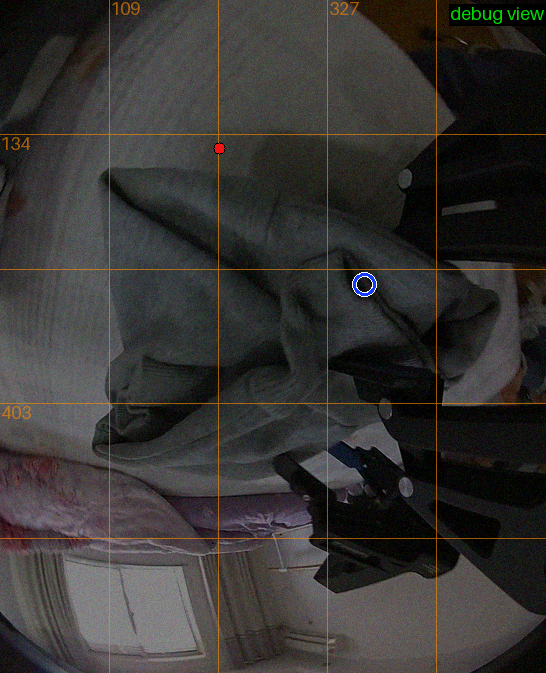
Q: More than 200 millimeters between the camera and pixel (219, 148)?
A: Nope.
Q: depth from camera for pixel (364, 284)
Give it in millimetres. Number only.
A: 80
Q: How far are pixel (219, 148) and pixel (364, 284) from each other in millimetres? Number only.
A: 124
